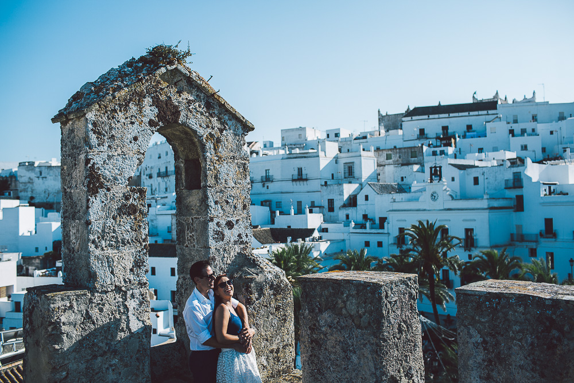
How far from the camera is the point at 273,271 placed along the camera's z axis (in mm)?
4914

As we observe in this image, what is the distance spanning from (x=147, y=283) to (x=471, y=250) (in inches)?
1020

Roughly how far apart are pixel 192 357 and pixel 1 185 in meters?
58.2

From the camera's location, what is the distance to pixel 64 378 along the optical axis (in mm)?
3600

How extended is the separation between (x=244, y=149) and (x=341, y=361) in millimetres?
2295

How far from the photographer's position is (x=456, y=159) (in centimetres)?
3741

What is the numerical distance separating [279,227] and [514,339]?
33.1m

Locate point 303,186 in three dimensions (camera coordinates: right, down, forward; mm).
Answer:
(1501, -407, 44062)

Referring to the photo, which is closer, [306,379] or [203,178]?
[306,379]

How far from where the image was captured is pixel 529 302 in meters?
3.04

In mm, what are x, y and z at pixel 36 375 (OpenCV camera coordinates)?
(-1838, 1347, 3645)

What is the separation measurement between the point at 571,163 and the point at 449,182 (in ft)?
28.0

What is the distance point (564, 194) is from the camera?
90.9ft

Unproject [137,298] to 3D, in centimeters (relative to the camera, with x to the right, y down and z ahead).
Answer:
(-121, 87, 403)

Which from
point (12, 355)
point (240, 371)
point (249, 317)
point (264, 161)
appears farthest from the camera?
point (264, 161)

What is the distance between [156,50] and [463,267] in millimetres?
21769

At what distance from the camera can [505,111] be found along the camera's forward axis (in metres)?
49.8

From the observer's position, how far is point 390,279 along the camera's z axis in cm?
359

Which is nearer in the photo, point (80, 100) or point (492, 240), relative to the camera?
point (80, 100)

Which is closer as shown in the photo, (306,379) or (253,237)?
(306,379)

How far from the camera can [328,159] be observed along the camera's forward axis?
148 feet

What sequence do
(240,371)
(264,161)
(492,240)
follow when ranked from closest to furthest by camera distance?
(240,371)
(492,240)
(264,161)

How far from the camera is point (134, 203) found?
4.07 m
